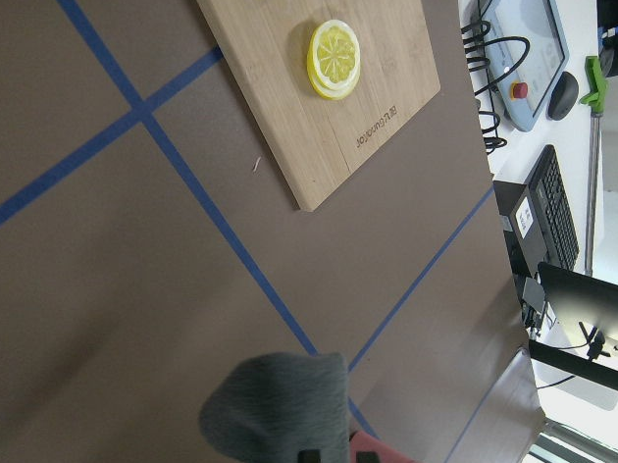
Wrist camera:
Q: Work out how far the spot at column 14, row 215 is from the camera's viewpoint. (Unit: centimeters)
A: 29.6 centimetres
Q: Work out how far the spot at column 297, row 98 is from the camera's viewpoint. (Unit: centimeters)
A: 40.8 centimetres
Q: Work out how far the spot at column 612, row 27 is from the camera's viewpoint. (Unit: centimeters)
A: 126.2 centimetres
Q: Work out how far the spot at column 505, row 342 is from the camera's viewpoint. (Unit: centimeters)
A: 89.4 centimetres
Q: Work out how far the spot at column 599, row 297 is from the camera's viewpoint. (Unit: centimeters)
A: 80.5 centimetres
Q: Work out how far the spot at column 415, row 211 is from the camera's viewpoint. (Unit: centimeters)
A: 59.4 centimetres
Q: i need the depth for the spot at column 550, row 84
(Unit: centimeters)
A: 94.1 centimetres
